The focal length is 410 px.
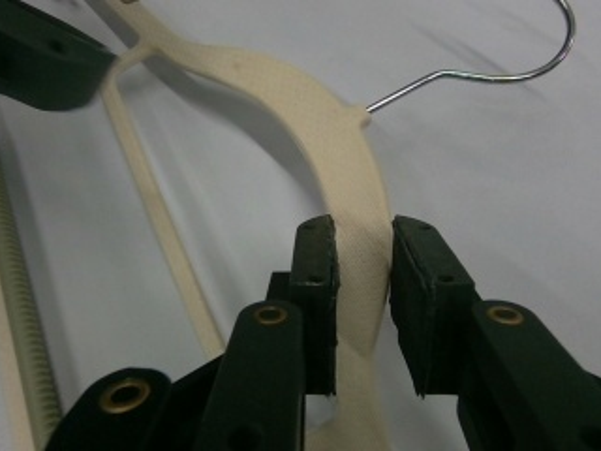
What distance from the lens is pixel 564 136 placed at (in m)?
0.146

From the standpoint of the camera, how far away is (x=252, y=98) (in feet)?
0.408

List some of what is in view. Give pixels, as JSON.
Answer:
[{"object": "hanger", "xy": [307, 113]}]

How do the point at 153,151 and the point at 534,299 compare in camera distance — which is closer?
the point at 534,299

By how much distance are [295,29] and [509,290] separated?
0.455ft

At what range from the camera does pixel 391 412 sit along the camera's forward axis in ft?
0.371

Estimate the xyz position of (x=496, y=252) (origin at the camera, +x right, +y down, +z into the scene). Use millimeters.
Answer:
(65, 9, 130)

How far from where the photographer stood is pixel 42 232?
148 millimetres

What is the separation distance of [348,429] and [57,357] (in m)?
0.088

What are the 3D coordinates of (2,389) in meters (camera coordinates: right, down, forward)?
(-0.083, 0.046, 0.119)

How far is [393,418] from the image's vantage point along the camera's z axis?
0.113 m

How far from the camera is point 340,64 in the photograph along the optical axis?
16.9 cm

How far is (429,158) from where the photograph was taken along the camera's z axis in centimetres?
14.7

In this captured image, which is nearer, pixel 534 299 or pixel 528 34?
pixel 534 299

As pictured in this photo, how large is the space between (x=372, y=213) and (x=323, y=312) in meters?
0.035

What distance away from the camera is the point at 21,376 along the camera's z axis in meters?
0.109

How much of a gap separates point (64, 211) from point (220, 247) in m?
0.060

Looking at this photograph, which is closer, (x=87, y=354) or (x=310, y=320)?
(x=310, y=320)
